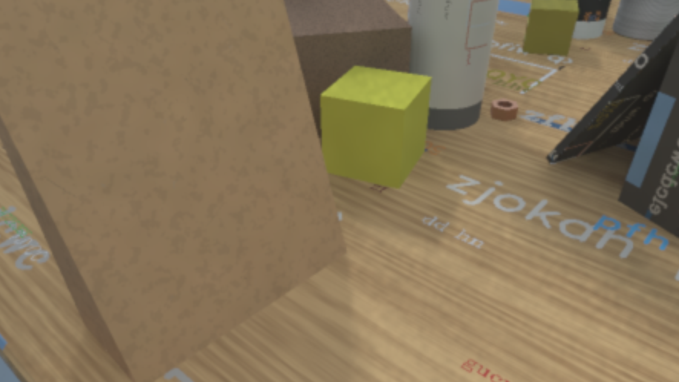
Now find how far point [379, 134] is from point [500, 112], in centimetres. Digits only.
11.9
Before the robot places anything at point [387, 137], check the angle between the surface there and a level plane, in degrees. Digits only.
90
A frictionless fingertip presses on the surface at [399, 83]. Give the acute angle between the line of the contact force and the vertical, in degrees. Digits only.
0
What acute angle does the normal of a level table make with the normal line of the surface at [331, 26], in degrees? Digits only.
1
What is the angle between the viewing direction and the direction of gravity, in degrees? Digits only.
57
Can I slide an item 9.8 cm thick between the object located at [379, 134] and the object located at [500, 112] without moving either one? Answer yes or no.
no
